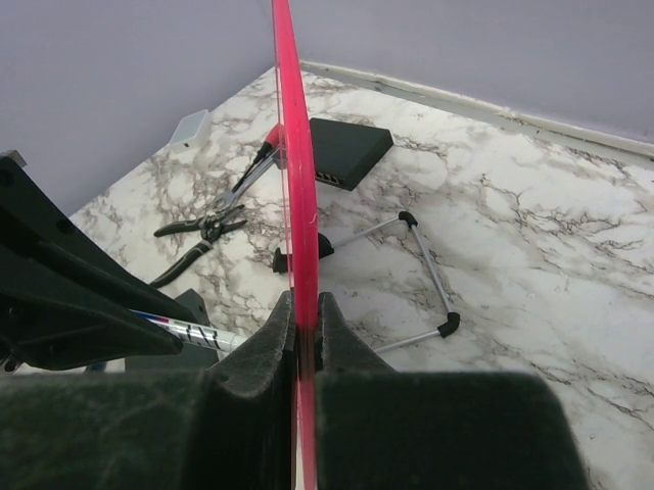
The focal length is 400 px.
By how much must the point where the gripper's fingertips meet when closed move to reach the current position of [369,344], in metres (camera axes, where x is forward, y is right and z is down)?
(0.232, 0.043, 0.072)

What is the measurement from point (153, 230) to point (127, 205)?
0.139 metres

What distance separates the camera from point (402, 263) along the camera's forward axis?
426mm

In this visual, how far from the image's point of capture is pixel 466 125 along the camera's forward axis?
53.3 centimetres

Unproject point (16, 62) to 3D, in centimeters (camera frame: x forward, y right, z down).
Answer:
(69.6, -55.1, -32.6)

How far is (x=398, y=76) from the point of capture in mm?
681

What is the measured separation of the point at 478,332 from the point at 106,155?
2.717 ft

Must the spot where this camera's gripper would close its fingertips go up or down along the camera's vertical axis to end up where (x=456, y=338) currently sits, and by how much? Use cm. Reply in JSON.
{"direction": "down", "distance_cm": 6.0}

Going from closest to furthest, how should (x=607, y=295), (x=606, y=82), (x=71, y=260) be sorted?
1. (x=71, y=260)
2. (x=607, y=295)
3. (x=606, y=82)

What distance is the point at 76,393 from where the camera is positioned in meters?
0.033

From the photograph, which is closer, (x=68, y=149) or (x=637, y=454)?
(x=637, y=454)

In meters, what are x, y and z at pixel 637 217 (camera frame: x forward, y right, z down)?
(0.363, 0.281, -0.028)

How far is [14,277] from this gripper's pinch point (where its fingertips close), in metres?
0.135

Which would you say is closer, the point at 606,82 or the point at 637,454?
the point at 637,454

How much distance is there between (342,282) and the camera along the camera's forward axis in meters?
0.441

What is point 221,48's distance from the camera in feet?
2.867

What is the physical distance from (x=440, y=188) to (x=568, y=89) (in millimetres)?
183

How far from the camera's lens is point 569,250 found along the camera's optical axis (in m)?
0.366

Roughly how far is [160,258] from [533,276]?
1.644 feet

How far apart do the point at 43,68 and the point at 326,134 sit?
55.2 centimetres

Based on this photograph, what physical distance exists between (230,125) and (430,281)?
1.902ft

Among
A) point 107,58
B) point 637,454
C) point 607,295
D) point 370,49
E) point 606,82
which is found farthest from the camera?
point 107,58

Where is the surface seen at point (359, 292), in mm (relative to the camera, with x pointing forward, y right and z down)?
(423, 30, 47)

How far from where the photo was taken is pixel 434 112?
1.892ft

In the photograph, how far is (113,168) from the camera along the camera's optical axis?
865mm

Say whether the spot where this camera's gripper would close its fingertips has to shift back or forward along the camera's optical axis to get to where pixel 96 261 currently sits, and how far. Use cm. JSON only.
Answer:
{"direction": "forward", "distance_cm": 4.9}

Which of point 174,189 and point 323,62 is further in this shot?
point 323,62
